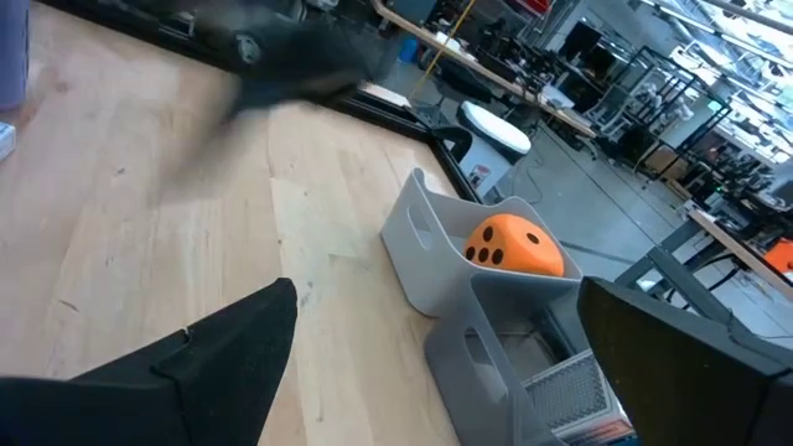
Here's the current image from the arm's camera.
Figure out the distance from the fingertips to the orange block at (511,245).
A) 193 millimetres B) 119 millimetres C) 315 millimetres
C)

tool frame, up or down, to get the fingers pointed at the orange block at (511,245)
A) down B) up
A)

